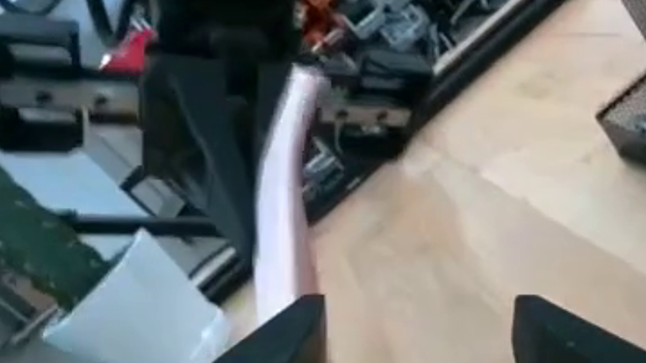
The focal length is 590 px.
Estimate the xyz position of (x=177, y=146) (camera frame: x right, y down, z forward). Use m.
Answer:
(-0.059, -0.014, 0.241)

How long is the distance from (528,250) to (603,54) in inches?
9.55

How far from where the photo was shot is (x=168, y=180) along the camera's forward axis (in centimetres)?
24.7

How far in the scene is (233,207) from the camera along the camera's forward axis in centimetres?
20.3

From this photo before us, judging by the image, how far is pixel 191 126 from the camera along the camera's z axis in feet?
0.726

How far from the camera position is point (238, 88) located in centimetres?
24.2

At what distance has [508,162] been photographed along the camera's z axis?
486 mm

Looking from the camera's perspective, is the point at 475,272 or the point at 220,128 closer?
the point at 220,128

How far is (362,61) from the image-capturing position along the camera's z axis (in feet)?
0.849

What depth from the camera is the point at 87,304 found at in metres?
0.542

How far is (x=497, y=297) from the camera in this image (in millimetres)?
357

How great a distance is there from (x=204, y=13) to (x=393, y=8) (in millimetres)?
2026

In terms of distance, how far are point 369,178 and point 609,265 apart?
0.406m

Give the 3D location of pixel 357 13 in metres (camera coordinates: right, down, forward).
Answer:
(0.130, -0.618, 2.182)

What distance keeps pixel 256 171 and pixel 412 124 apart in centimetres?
9.5

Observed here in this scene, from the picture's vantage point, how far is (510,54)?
2.255 ft

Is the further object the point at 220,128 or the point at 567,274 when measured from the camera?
the point at 567,274

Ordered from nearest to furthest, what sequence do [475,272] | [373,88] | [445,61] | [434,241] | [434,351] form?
[373,88]
[434,351]
[475,272]
[434,241]
[445,61]

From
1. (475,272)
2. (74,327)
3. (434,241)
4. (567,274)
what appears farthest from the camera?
(74,327)

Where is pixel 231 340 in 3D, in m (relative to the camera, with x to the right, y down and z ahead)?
(-0.096, 0.169, 0.612)

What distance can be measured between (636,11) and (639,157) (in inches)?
3.42

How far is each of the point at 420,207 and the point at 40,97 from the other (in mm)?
368

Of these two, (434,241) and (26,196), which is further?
(26,196)
